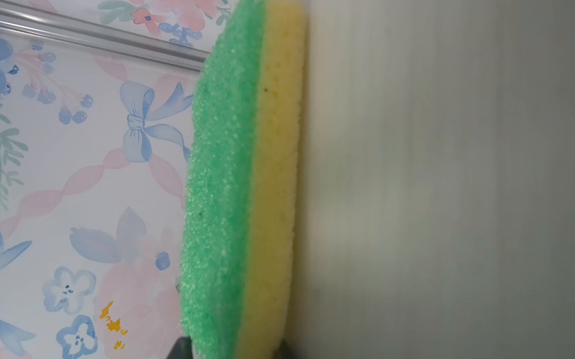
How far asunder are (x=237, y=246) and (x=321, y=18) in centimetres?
6.9

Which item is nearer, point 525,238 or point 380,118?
point 525,238

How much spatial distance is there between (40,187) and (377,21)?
0.517 meters

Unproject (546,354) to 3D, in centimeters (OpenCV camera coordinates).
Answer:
(3.2, 2.1, 4.3)

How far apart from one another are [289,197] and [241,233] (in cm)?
1.8

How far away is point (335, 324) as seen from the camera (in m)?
0.074

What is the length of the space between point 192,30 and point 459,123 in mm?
532

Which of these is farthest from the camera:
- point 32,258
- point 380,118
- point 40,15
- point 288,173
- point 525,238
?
point 40,15

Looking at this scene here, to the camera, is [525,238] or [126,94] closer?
[525,238]

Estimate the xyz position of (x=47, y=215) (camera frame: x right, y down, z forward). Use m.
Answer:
(-0.377, 0.053, 0.383)

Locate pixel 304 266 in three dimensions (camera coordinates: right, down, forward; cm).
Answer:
(0.4, 2.5, 8.8)

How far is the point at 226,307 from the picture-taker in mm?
84

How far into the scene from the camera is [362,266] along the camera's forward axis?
6.9 cm

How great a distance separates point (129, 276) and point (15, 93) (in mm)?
338

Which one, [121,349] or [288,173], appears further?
[121,349]

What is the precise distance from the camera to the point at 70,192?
407 millimetres

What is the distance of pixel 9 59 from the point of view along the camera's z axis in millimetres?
388

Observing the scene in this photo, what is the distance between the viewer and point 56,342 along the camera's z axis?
36.5 centimetres

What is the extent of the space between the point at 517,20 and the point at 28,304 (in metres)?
0.551

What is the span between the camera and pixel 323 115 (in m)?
0.087

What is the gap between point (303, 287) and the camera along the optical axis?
86mm

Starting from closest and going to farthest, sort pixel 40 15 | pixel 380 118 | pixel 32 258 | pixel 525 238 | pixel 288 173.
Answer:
pixel 525 238
pixel 380 118
pixel 288 173
pixel 32 258
pixel 40 15

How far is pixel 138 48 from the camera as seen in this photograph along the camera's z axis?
0.481 meters
